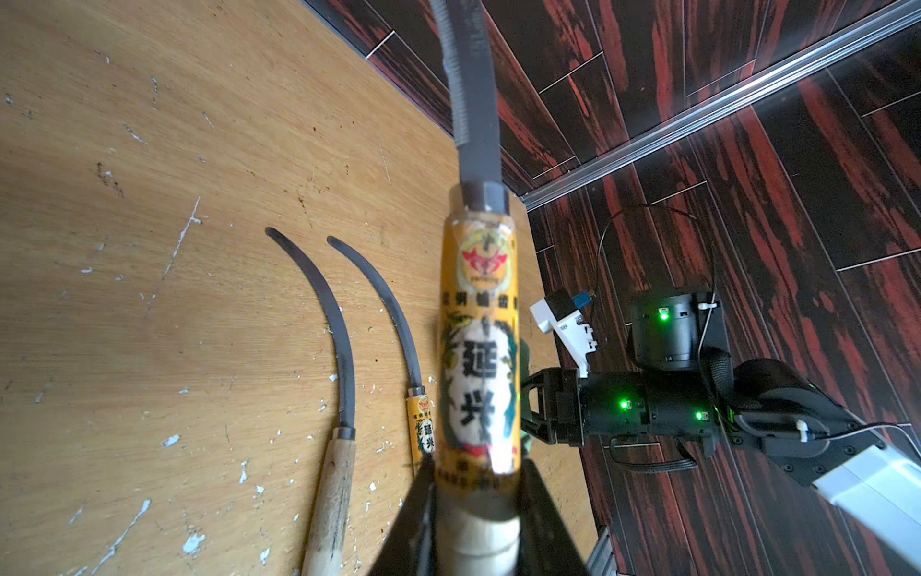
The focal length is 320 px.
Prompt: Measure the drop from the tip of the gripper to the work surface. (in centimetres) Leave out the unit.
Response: 18.5

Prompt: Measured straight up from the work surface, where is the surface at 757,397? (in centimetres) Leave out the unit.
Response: 27.8

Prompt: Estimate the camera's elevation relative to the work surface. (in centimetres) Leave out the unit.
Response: 24.8

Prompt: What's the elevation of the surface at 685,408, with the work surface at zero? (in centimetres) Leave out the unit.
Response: 22.9

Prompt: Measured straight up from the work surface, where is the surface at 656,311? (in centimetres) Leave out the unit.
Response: 23.1

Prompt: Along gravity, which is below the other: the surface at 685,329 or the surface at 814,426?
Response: surface at 685,329

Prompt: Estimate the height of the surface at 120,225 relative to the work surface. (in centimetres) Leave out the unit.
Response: 0.0

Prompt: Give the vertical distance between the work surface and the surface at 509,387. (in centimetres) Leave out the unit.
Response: 21.5

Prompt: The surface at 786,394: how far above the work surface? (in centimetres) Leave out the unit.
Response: 29.6

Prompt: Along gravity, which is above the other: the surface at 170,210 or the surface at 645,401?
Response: surface at 645,401

